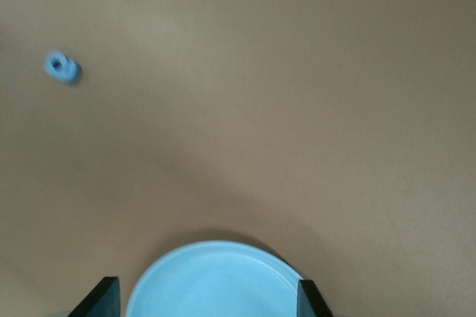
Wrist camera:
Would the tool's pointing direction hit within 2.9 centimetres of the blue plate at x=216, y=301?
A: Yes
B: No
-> B
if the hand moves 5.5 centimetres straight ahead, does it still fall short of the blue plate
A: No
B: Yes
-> B
